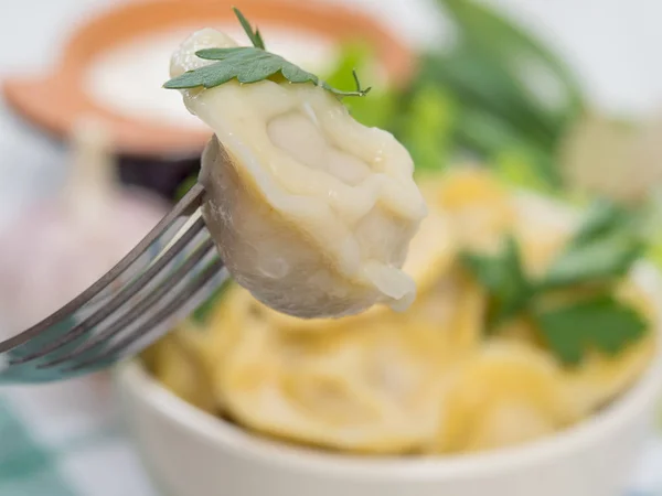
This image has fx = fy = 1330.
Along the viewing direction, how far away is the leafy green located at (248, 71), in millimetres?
162 millimetres
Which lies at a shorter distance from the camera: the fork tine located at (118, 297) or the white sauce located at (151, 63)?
The fork tine
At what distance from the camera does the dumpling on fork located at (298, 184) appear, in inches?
7 inches
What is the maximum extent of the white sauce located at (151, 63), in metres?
0.08 metres
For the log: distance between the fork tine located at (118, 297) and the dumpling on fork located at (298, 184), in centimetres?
3 centimetres
